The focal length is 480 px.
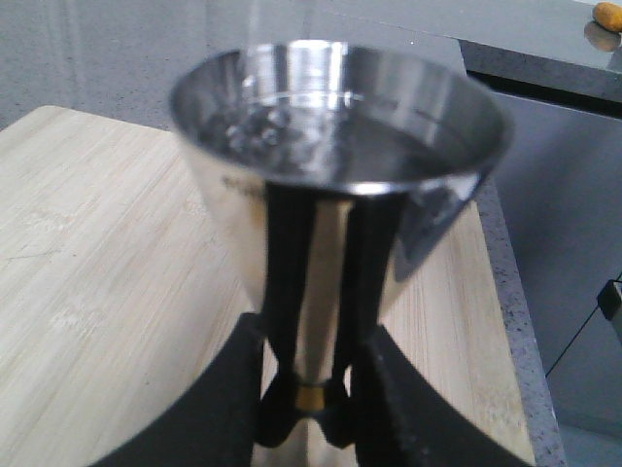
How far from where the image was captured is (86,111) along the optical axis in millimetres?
339

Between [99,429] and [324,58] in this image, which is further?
[99,429]

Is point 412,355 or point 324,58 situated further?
point 412,355

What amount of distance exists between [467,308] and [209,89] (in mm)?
182

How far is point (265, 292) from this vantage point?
8.5 centimetres

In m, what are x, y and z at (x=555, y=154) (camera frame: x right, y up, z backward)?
(0.373, 0.092, -0.739)

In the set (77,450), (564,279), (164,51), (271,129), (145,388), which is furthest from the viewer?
(564,279)

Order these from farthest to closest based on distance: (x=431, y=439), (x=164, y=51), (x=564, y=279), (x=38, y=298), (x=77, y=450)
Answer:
(x=564, y=279) → (x=164, y=51) → (x=38, y=298) → (x=77, y=450) → (x=431, y=439)

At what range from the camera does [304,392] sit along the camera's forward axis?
106 millimetres

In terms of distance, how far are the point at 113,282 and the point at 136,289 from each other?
0.011 meters

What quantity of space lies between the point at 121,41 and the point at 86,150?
0.699 feet

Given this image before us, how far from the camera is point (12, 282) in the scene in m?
0.203

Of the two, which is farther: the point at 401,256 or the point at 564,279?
the point at 564,279

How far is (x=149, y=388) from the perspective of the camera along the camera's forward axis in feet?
0.574

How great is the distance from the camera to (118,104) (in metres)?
0.355

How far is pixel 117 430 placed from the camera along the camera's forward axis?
16.1 centimetres

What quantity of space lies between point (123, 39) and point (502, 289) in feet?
1.334

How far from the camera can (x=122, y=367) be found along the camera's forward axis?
7.10 inches

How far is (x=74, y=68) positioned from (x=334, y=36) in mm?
325

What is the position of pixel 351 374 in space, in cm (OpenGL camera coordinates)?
(0.9, -3.8, -11.3)

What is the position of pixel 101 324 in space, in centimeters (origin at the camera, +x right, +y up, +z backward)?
(-8.4, -4.4, -19.4)

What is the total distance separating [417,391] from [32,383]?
0.482 ft

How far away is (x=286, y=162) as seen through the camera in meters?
0.106
